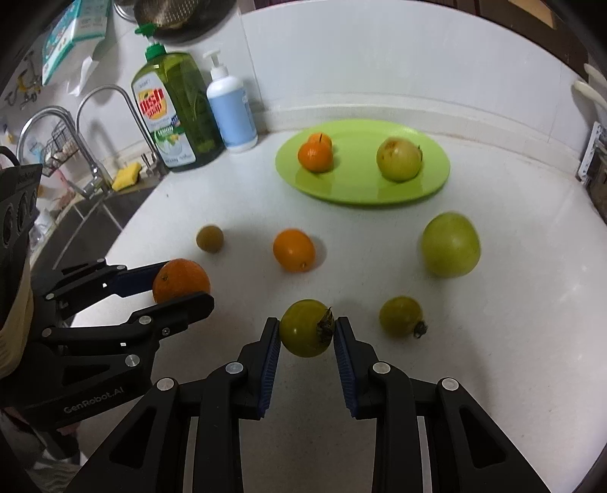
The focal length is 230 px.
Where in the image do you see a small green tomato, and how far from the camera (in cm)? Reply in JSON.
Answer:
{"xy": [307, 328], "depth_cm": 10.6}

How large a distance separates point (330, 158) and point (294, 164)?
0.046m

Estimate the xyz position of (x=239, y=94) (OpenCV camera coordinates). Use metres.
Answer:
(-0.101, -0.250, 0.275)

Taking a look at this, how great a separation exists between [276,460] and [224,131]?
16.17 inches

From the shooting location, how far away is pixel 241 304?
0.591 feet

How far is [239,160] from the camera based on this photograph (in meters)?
0.337

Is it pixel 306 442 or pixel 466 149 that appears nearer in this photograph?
pixel 306 442

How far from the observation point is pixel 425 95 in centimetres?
28.0

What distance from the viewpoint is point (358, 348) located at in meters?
0.090

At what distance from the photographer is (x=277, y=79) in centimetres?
31.1

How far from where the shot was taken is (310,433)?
0.381ft

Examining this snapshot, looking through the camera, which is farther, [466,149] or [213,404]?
[466,149]

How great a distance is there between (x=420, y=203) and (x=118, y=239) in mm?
416

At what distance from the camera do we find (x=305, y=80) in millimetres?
308

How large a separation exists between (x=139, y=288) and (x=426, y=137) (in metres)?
0.375

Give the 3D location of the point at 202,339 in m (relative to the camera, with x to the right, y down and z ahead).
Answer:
(-0.083, 0.063, 0.165)

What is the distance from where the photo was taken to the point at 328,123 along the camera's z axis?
0.326 meters
